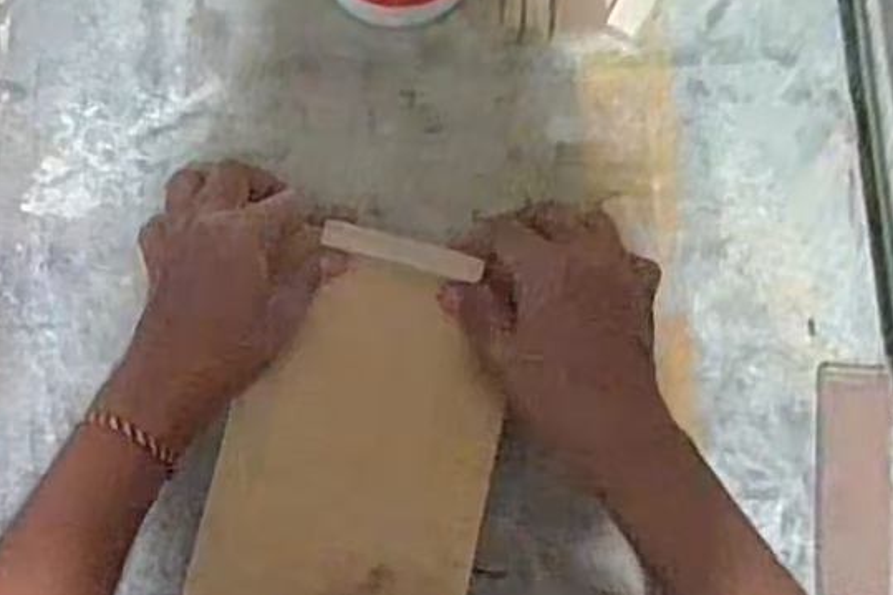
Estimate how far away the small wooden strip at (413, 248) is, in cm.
46.1
